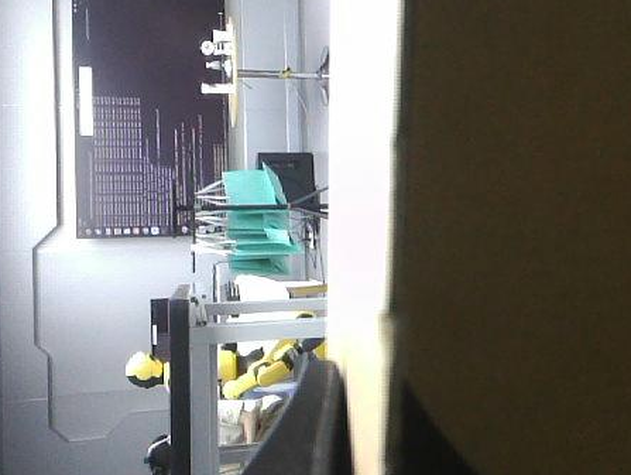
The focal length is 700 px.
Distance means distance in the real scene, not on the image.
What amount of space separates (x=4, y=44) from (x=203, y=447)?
4.388 metres

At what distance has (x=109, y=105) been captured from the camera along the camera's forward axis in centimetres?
541.8

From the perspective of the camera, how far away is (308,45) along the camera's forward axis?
558.5 centimetres

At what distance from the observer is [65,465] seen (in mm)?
5742

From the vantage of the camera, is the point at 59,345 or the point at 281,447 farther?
the point at 59,345

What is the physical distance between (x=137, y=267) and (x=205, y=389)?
384.7cm

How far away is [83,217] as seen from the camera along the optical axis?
17.951 feet

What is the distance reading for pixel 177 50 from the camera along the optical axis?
545.2 centimetres

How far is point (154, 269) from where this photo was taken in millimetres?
5660

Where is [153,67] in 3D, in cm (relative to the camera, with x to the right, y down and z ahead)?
(-124.8, -131.5, 544.1)

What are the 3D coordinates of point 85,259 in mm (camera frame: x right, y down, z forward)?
(-1796, 170, 5578)

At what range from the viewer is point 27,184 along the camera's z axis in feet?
17.835

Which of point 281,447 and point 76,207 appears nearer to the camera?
point 281,447

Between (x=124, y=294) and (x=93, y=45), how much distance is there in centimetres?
193.0

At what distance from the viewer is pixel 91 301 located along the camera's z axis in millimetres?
5603

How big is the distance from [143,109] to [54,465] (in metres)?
2.912

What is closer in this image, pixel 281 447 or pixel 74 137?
pixel 281 447

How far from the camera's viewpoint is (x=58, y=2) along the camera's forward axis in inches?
209.03

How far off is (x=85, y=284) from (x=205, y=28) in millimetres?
2210

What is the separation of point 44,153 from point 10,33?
0.910 meters

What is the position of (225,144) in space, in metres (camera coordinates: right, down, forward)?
(-0.715, -0.736, 5.560)
